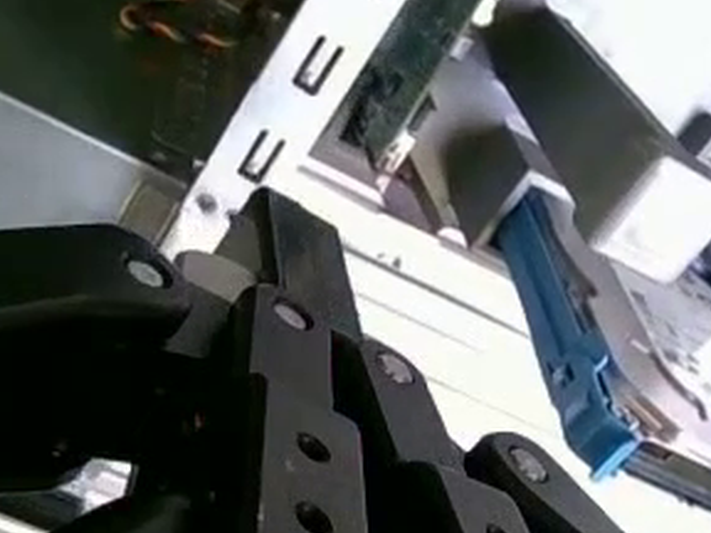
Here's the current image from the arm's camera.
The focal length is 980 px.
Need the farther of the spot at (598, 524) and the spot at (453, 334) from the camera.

spot at (453, 334)

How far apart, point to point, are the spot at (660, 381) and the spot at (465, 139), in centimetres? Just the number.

12.7

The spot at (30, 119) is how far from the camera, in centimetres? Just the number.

20.4

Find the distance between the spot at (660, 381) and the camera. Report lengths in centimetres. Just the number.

29.5

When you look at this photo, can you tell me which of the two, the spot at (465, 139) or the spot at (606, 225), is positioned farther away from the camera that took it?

spot at (465, 139)

